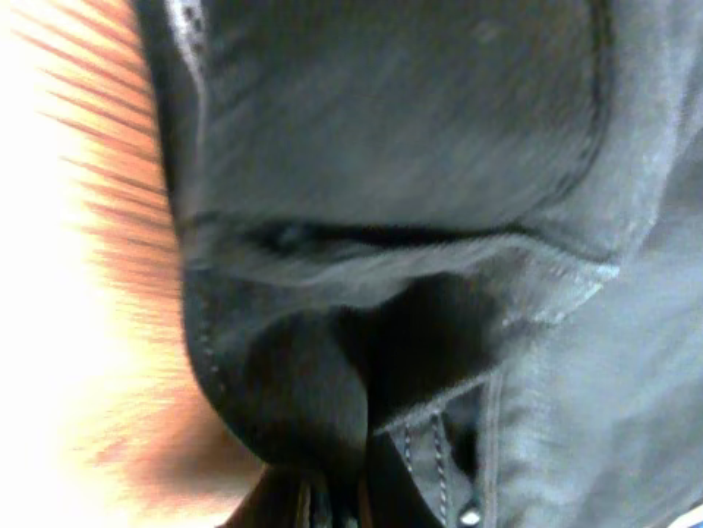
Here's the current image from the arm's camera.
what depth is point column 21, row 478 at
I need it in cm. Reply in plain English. Judging by eye, point column 21, row 478 is 10 cm from the camera.
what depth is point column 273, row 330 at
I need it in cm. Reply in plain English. Judging by eye, point column 273, row 330 is 10 cm from the camera.
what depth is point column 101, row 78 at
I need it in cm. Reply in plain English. Judging by eye, point column 101, row 78 is 7 cm from the camera.
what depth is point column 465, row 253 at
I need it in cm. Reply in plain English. Judging by eye, point column 465, row 253 is 12 cm from the camera.
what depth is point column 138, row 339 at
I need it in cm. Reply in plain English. Judging by eye, point column 138, row 339 is 10 cm from the camera.
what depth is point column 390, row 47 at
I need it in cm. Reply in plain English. Judging by eye, point column 390, row 47 is 9 cm from the camera.
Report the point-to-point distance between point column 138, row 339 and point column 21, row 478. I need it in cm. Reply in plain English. Taking depth into account, point column 138, row 339 and point column 21, row 478 are 5 cm apart.
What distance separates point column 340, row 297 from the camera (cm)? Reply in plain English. Point column 340, row 297 lies at roughly 11 cm from the camera.
